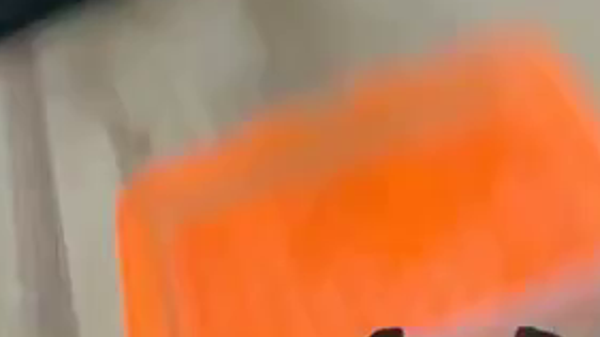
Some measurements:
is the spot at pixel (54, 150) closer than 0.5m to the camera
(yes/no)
Yes
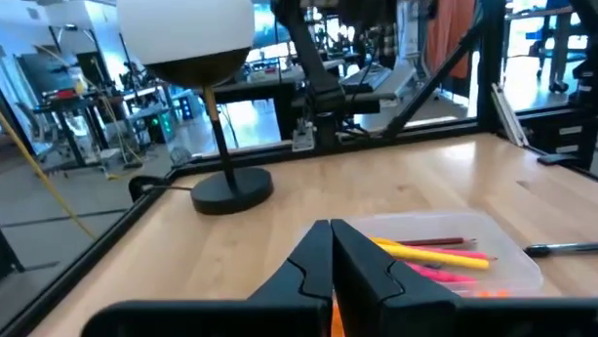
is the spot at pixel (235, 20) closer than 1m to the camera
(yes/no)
Yes
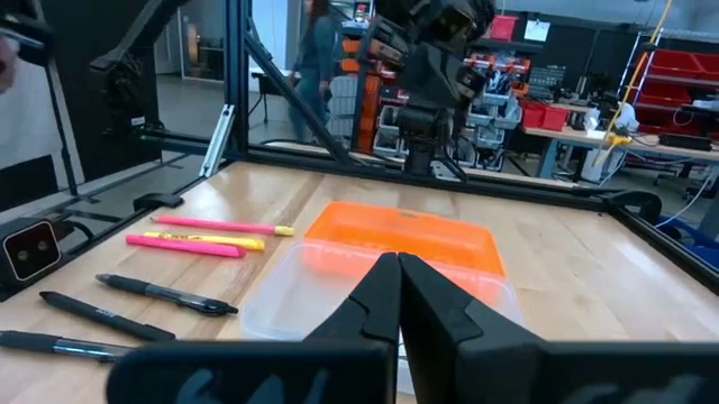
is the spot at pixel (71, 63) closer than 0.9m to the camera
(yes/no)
No
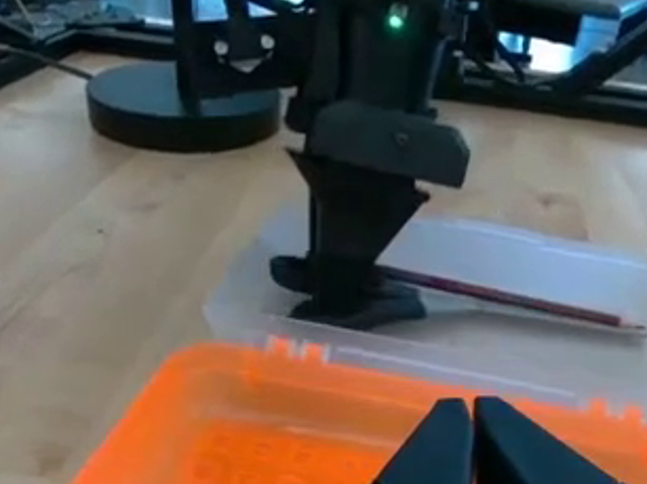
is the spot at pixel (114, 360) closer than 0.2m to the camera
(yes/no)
No
